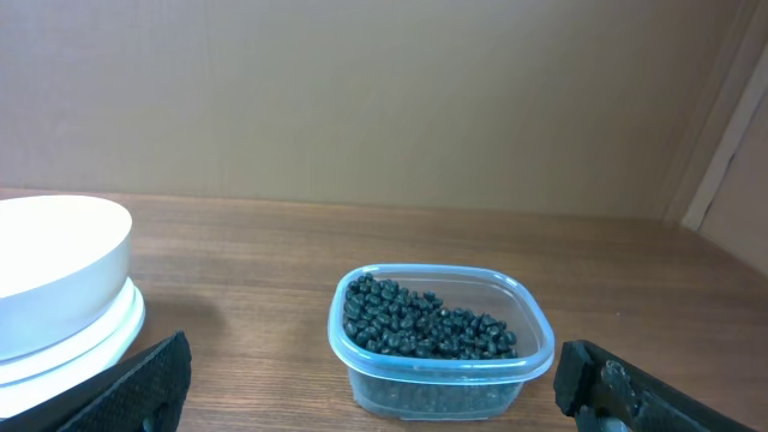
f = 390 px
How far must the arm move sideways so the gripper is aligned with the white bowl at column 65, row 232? left: 11.6 inches
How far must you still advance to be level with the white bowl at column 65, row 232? 9.6 inches
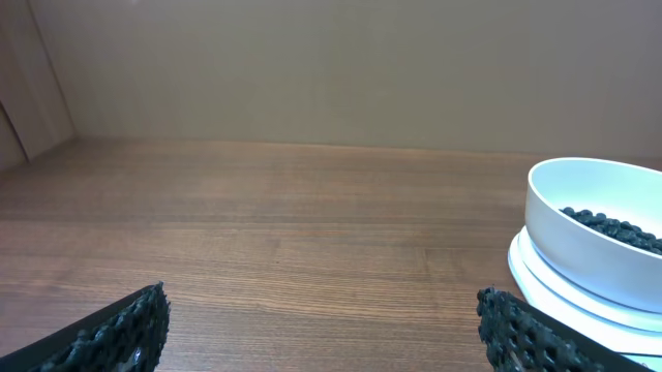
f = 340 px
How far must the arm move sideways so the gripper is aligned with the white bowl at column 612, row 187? right: 11.4 inches
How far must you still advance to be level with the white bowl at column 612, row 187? 9.3 inches
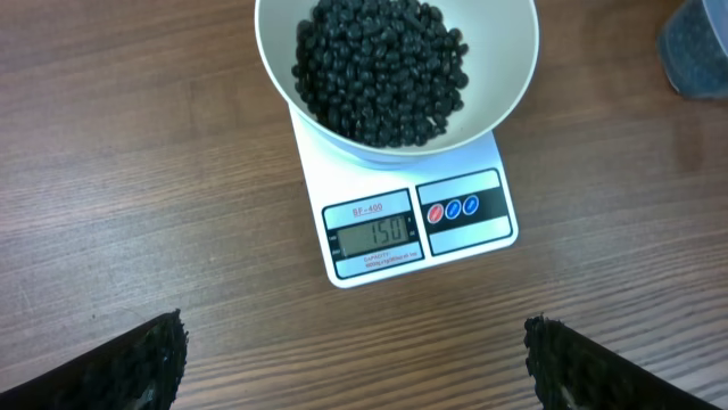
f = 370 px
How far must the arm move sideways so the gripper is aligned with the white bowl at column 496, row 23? right: 3.5 inches
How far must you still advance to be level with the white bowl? 8.3 inches
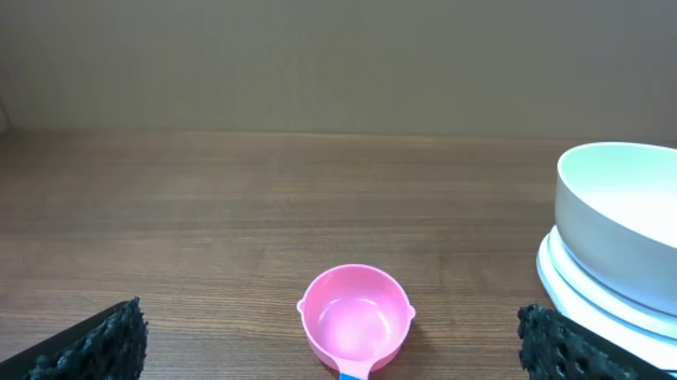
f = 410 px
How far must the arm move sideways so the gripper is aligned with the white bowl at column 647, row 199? right: 10.6 inches
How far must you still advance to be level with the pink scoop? 6.3 inches
